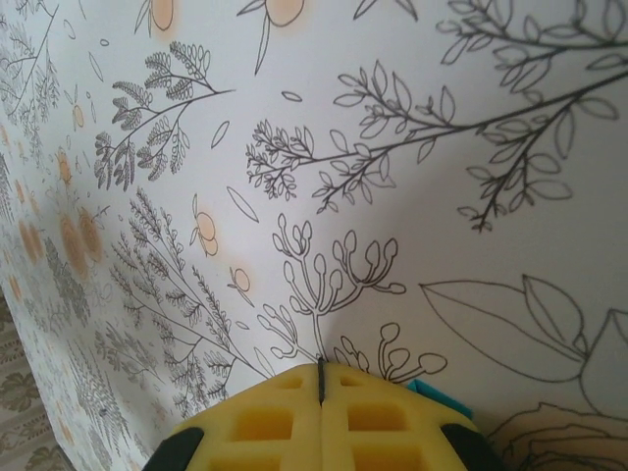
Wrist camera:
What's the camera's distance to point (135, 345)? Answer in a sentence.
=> Its depth is about 195 mm.
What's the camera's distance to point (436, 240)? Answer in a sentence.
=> Its depth is about 65 mm.
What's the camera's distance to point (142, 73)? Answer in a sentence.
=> Its depth is about 118 mm.
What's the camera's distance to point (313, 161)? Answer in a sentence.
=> Its depth is about 79 mm.
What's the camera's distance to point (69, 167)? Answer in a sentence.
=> Its depth is about 194 mm.
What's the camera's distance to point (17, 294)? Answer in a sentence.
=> Its depth is about 483 mm.
